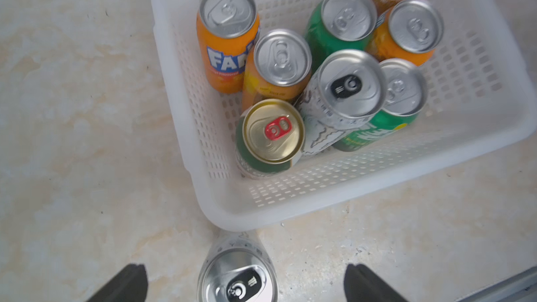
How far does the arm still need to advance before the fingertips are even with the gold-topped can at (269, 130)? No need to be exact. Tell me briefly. Something like 11 centimeters.
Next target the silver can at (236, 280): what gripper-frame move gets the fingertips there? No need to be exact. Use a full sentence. The fingertips need to go 0 centimeters left, 6 centimeters down and 3 centimeters forward.
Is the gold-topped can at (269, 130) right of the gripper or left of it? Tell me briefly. Pretty sure it's right.
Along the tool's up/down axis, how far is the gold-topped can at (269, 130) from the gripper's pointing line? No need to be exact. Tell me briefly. The gold-topped can at (269, 130) is 1 centimeter up.
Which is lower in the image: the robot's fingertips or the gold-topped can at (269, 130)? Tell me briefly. In the image, the robot's fingertips appear lower than the gold-topped can at (269, 130).
